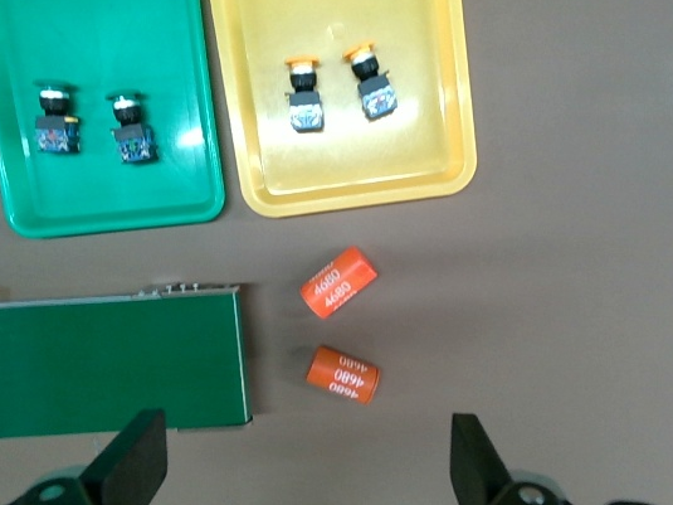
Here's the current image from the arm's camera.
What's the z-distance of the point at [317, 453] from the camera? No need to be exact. 62 cm
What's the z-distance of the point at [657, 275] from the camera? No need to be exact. 57 cm
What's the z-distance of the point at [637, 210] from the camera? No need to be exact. 56 cm
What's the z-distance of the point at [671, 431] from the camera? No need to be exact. 60 cm
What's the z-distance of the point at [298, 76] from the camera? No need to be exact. 53 cm
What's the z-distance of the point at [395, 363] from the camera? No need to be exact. 60 cm
